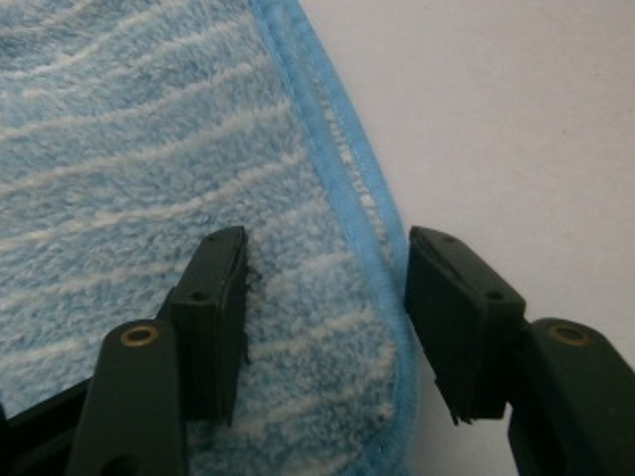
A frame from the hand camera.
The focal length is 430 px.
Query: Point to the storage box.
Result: storage box not found
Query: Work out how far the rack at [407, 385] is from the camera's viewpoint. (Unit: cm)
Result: no rack in this image
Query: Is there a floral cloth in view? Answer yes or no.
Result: no
